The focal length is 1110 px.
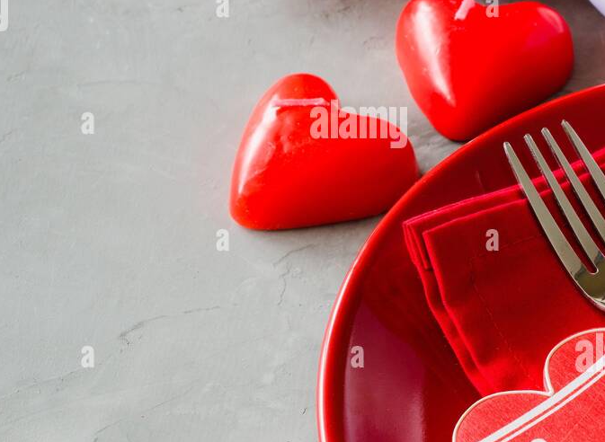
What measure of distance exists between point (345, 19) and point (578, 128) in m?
0.18

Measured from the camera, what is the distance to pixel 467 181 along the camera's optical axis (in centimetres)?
44

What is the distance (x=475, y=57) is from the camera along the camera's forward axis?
0.51 meters

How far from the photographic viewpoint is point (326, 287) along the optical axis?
0.49 metres

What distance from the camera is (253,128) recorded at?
0.52m

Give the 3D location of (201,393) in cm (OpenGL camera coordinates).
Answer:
(-4, -7, -47)

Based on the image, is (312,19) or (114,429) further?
(312,19)

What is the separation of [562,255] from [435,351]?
59mm

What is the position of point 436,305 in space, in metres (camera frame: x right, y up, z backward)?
(0.05, -0.03, -0.40)

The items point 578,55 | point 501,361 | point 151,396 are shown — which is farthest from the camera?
point 578,55

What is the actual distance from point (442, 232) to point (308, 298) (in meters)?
0.10

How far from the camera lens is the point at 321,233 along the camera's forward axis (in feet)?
1.66

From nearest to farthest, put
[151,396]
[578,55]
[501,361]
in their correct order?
[501,361]
[151,396]
[578,55]

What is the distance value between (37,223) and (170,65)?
0.11 metres

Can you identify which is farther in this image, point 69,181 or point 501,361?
point 69,181

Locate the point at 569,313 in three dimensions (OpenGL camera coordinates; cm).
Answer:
(10, -3, -40)

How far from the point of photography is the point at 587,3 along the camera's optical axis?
1.90 feet

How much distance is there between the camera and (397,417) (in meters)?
0.39

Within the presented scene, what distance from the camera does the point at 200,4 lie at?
2.00ft

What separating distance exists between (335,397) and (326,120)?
163 mm

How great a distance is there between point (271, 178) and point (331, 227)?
37 millimetres

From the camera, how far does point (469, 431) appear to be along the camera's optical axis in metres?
0.37

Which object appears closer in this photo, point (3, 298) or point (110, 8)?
point (3, 298)
